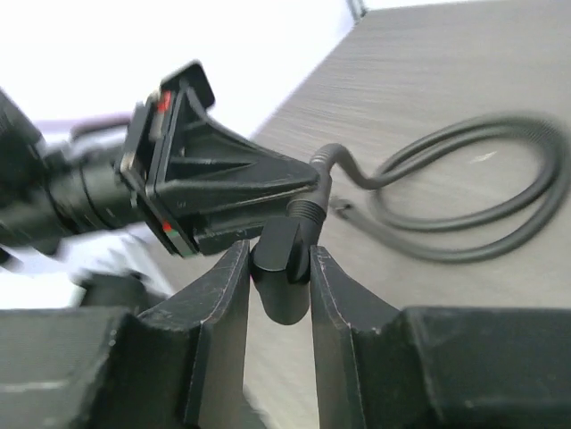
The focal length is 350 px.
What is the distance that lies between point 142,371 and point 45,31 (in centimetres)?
63.3

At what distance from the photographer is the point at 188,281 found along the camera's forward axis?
0.53m

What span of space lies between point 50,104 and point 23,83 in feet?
0.13

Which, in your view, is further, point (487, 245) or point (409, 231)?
point (409, 231)

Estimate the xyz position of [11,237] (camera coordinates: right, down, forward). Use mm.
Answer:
(-171, 14, 215)

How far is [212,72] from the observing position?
26.14 inches

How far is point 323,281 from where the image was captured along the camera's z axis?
102mm

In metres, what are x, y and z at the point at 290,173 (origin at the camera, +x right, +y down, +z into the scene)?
(0.002, -0.021, 0.186)

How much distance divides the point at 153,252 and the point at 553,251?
57.3cm

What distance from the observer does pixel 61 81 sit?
53.1 centimetres

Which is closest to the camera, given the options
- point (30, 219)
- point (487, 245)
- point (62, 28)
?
point (30, 219)

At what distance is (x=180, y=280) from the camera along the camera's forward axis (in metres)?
0.54

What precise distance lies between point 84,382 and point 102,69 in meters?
0.65

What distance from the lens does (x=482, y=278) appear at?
1.058 ft

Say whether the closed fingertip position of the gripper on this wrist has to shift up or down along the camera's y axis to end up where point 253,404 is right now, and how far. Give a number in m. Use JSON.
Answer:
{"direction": "down", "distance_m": 0.180}

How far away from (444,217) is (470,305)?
0.336 feet

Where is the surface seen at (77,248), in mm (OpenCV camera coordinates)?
(-395, 64, 652)

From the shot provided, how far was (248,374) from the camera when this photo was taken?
15.16 inches

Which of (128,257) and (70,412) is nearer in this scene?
(70,412)

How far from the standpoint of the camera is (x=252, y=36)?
0.69m

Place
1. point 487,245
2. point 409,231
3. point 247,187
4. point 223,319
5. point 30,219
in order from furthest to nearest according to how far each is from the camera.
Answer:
point 409,231 → point 487,245 → point 30,219 → point 247,187 → point 223,319

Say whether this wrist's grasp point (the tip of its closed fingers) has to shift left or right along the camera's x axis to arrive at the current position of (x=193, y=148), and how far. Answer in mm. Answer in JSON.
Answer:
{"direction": "left", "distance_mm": 55}

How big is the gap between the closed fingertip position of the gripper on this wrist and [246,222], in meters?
0.06

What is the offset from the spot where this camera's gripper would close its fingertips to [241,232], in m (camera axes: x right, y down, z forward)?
(-0.024, -0.007, 0.054)

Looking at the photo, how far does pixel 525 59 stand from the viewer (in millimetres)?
456

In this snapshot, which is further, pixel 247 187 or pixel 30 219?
pixel 30 219

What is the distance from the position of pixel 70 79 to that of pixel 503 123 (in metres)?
0.61
